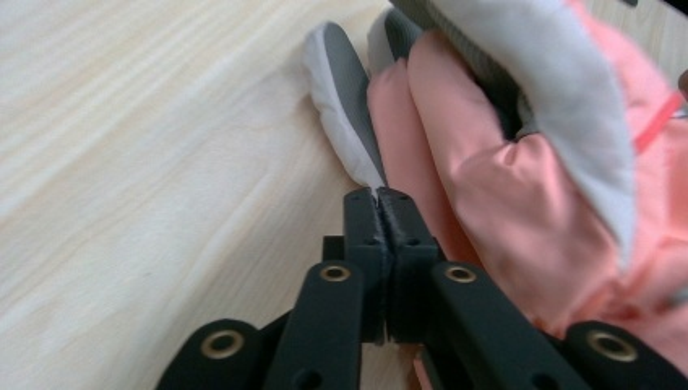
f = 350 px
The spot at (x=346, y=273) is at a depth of 72 millimeters.
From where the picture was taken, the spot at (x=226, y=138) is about 154 millimeters away.
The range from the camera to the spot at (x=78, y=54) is 151 millimeters.
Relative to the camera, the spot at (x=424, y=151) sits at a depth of 121 millimeters.
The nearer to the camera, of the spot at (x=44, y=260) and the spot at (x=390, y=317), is the spot at (x=390, y=317).
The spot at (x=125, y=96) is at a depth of 149 millimeters.
